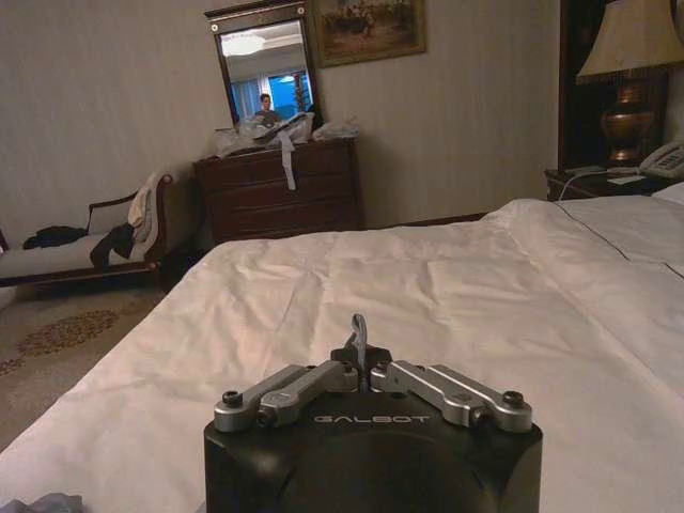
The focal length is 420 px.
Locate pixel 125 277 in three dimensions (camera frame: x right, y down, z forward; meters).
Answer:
(-1.817, 0.153, 3.589)

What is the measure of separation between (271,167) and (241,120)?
2.070 feet

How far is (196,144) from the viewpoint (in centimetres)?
345.2

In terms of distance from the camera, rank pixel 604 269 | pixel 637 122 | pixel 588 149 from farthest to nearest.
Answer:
1. pixel 588 149
2. pixel 637 122
3. pixel 604 269

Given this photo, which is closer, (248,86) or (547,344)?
(547,344)

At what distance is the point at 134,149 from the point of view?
3491 mm

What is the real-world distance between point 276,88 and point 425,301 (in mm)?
2741

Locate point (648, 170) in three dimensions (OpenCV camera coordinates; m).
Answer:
(1.339, -0.384, 1.781)

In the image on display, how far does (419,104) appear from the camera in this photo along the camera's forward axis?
3.267 metres

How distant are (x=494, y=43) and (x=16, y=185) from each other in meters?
4.138

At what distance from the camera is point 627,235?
1049 millimetres

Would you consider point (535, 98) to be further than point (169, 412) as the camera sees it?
Yes

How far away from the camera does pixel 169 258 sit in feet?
10.357

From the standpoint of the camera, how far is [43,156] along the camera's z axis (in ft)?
11.631

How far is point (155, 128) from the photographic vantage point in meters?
3.425

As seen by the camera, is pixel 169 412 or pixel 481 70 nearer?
pixel 169 412

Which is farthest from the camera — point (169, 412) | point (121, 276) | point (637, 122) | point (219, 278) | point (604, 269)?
point (121, 276)

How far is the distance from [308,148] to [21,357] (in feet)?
7.207

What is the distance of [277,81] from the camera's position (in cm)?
321.8

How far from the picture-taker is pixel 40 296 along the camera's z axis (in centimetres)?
346.6

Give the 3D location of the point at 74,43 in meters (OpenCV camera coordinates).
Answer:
(-2.050, -1.693, 3.241)

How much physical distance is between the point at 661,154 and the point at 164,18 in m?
3.333

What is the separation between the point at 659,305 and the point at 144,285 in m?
3.333
